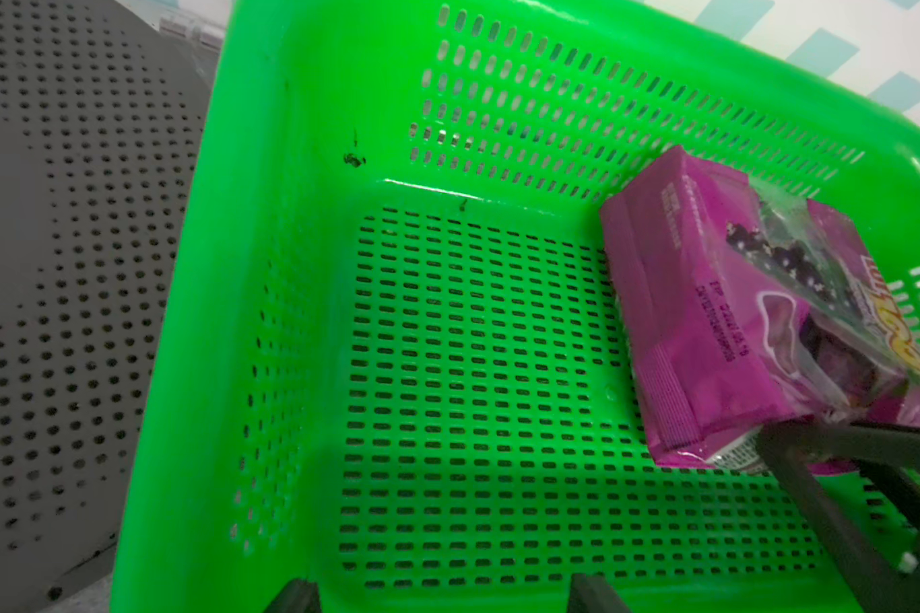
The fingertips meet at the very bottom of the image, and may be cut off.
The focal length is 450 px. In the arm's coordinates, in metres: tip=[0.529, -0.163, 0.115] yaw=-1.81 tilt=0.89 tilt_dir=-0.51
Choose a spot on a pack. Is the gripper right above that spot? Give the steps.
Pack: pixel (750, 323)
Going straight down, the gripper lands at: (360, 577)
Offset right in the image ≈ 0.153 m
Offset up in the image ≈ 0.095 m
Image right, in the arm's axes = (cos(yaw), sin(yaw)) = (cos(-1.81), sin(-1.81)) = (-0.237, -0.972)
Image up, in the arm's axes = (-sin(yaw), cos(yaw)) = (0.972, -0.237)
Move = offset right × image right + offset up × image up = 0.153 × (-0.237, -0.972) + 0.095 × (0.972, -0.237) = (0.056, -0.171) m
Goal = tip + move = (0.529, -0.163) + (0.056, -0.171) = (0.585, -0.334) m
Distance to move = √(0.056² + (-0.171)²) = 0.180 m
Lined up (within 0.02 m)? 0.180 ≥ 0.02, so no
